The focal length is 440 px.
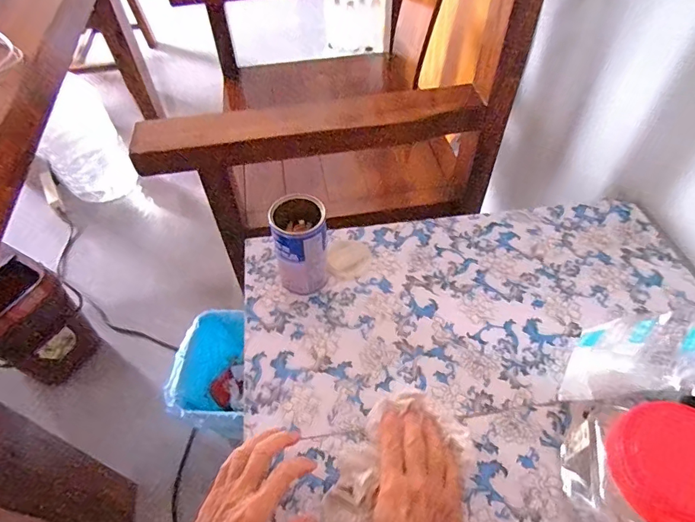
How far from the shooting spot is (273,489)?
1.201 ft

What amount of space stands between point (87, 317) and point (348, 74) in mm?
944

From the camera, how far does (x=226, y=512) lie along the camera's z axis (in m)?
0.36

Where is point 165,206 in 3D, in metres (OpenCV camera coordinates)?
(-0.698, -0.210, 1.678)

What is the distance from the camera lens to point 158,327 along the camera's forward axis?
4.007 ft

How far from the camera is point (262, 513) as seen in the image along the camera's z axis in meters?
0.35

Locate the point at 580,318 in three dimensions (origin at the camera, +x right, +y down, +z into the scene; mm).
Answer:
(293, 72, 551)

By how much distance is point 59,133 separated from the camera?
4.518 ft

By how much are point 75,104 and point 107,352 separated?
803 millimetres

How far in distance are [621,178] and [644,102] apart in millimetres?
117

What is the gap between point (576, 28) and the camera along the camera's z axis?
0.78 m

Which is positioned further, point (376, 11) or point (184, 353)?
point (376, 11)

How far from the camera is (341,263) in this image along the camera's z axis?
61.0cm

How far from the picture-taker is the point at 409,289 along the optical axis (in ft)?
1.91

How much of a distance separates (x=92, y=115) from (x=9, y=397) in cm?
89.8

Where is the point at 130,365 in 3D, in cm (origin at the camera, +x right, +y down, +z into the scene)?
(-54.1, 26.1, 109.5)

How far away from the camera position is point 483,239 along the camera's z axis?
0.64 meters

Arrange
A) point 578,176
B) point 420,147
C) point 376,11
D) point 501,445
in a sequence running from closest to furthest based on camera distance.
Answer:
point 501,445 < point 578,176 < point 420,147 < point 376,11

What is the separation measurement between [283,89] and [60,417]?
1000mm

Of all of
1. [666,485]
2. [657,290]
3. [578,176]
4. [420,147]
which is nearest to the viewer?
[666,485]

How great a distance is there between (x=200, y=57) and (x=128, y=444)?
6.576ft

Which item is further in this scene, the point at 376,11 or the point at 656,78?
the point at 376,11

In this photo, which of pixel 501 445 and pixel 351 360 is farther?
pixel 351 360
